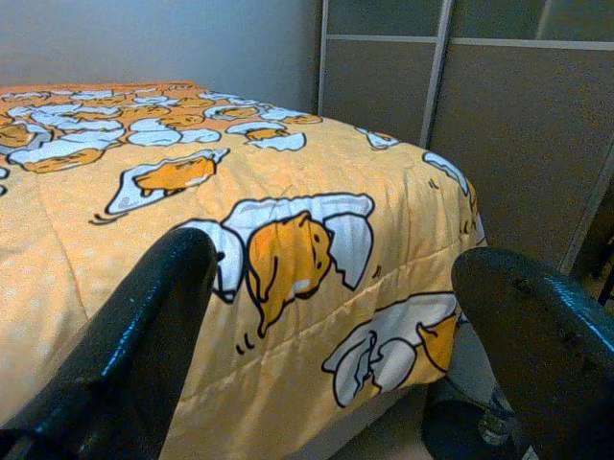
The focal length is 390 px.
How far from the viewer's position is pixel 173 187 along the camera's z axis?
567 mm

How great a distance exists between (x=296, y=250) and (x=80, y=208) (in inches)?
11.21

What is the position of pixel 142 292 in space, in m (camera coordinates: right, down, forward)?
(-0.029, 0.012, 0.070)

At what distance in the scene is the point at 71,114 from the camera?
0.985 meters

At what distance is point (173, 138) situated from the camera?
0.810 m

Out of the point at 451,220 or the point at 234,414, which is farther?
the point at 451,220

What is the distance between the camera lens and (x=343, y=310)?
0.570m

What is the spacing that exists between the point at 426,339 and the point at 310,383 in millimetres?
226

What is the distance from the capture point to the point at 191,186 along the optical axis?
0.573 m

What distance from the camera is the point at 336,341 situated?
0.576 m

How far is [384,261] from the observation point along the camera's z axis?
0.608 meters

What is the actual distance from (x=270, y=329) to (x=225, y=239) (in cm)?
12.7

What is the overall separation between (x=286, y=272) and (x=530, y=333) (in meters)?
0.437

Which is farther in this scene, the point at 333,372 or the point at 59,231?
the point at 333,372

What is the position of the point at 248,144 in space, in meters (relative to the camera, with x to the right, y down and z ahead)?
(-0.110, -0.162, 0.762)

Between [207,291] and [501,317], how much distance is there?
2.71 inches

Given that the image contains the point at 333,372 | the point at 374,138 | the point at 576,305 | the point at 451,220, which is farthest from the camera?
the point at 374,138

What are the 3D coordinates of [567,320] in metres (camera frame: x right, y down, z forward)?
(0.045, 0.016, 0.066)

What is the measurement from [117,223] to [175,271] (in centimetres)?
44.2

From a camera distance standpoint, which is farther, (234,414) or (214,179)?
(214,179)

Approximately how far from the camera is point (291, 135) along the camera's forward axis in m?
0.822

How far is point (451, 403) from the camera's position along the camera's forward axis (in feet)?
2.808

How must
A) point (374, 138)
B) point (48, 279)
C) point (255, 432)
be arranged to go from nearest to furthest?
1. point (48, 279)
2. point (255, 432)
3. point (374, 138)
